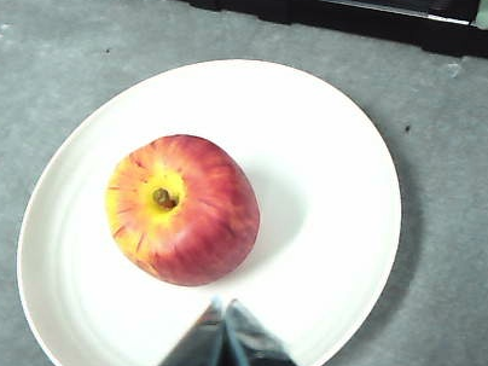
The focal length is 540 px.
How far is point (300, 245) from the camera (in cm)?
28.0
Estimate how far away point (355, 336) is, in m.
0.26
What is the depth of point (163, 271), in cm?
24.1
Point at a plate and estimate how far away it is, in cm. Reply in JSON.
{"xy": [317, 162], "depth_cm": 29.5}
